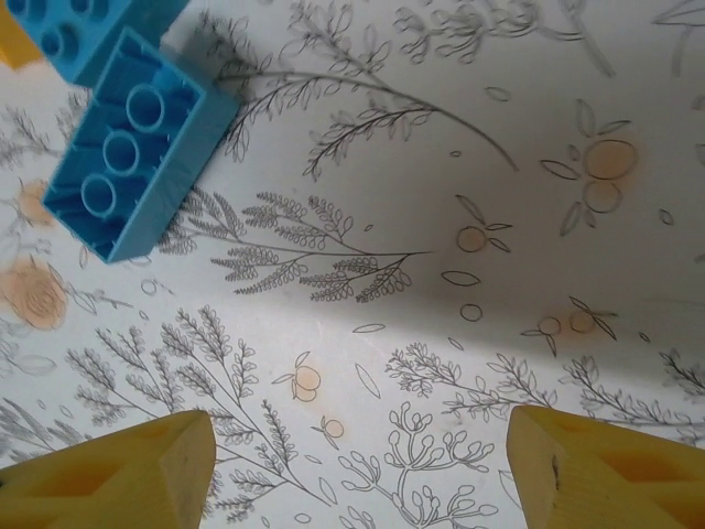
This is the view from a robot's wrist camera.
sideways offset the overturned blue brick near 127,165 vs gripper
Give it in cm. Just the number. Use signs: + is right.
-7.2
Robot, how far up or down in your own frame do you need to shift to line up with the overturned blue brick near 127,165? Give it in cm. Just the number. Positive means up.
4.3
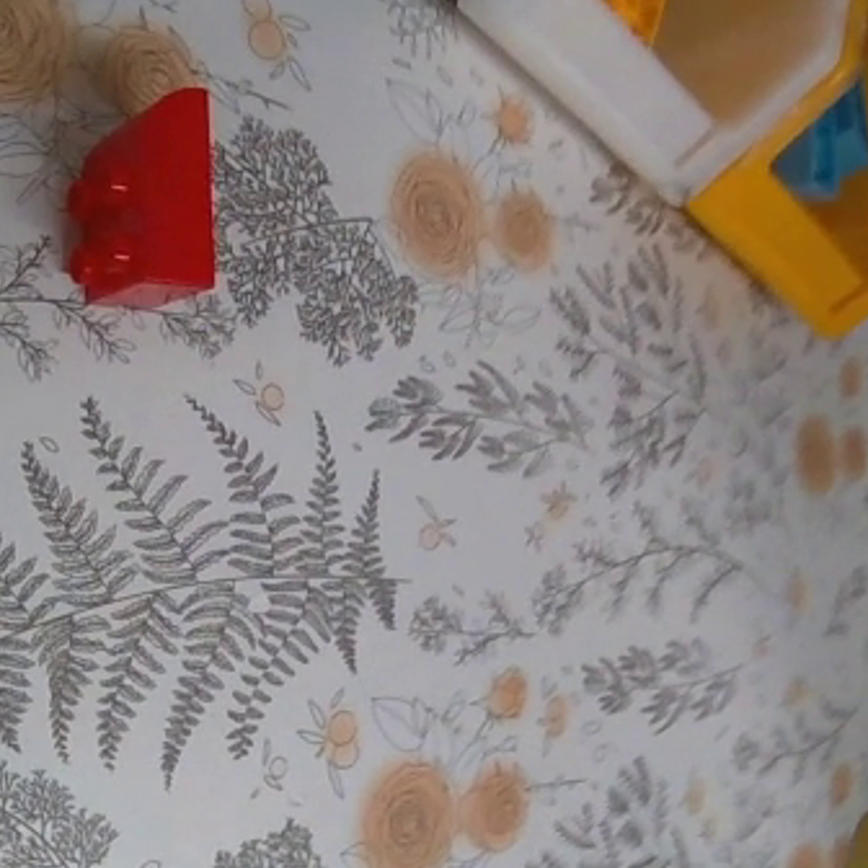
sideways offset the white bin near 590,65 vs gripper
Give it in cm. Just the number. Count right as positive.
8.1
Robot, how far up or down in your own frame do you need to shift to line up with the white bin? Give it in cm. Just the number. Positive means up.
5.5
